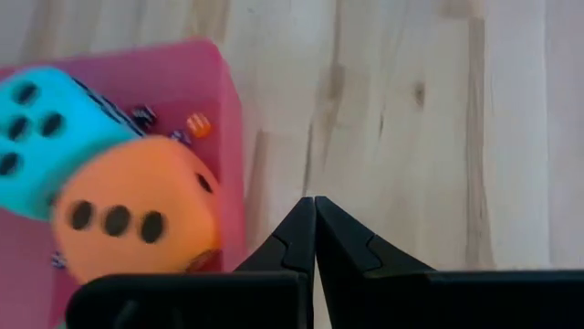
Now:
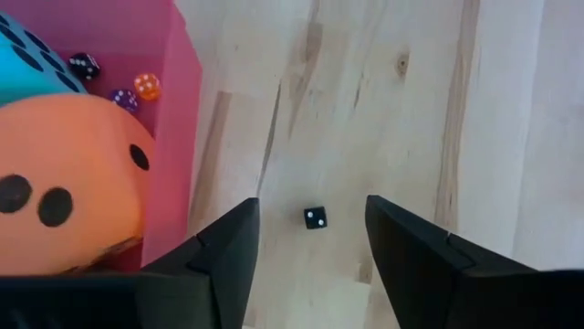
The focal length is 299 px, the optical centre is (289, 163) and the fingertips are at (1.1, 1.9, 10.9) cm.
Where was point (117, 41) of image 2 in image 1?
[170, 91]
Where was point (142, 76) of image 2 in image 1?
[193, 116]
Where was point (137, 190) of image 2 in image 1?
[208, 208]
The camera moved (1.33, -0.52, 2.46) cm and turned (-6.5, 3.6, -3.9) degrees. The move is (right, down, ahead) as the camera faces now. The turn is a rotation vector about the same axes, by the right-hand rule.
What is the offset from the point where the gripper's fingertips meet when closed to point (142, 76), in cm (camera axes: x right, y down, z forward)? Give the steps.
Same point in image 1: (193, 116)
Lens distortion: small
Without the rotation = (193, 116) rotated by (6.5, -3.6, 3.9) degrees = (174, 71)
Parallax in x = 174 - 142 = 32 px
Pixels from centre = 174 - 289 = -115 px
Depth = (focal length * move right - pixels from centre * move ahead) / parallax = (299 * 1.33 - (-115) * 2.46) / 32 = (397.67 - (-282.9)) / 32 = 680.57 / 32 = 21.3 cm
Right of the camera ~ -10.6 cm
Down from the camera ~ -6.3 cm
From the fingertips = (right, down, depth) - fingertips = (-10.6, -6.3, 21.3) - (1.1, 1.9, 10.9) = (-11.7, -8.2, 10.4) cm
Between the fingers? no
